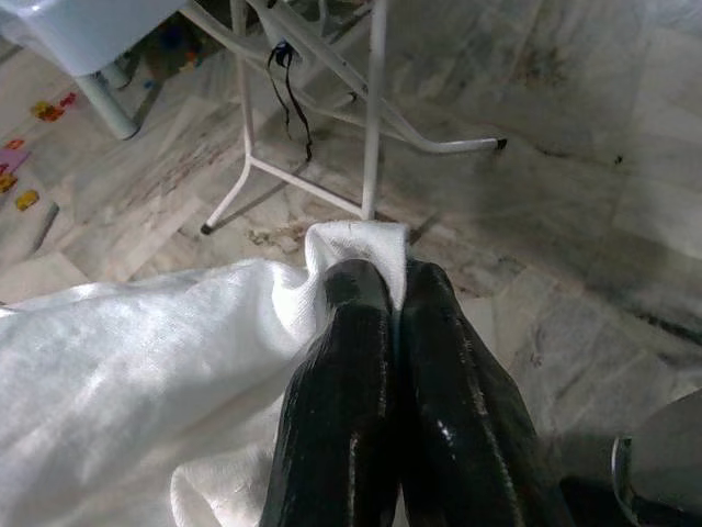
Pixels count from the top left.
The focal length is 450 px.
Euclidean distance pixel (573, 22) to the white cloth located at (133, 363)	1528 millimeters
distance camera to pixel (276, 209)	1126 millimeters
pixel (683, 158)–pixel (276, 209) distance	914 millimeters
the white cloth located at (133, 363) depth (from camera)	88 millimeters
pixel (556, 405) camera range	760 millimeters
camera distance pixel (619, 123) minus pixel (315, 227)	915 millimeters
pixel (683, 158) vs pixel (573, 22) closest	pixel (683, 158)
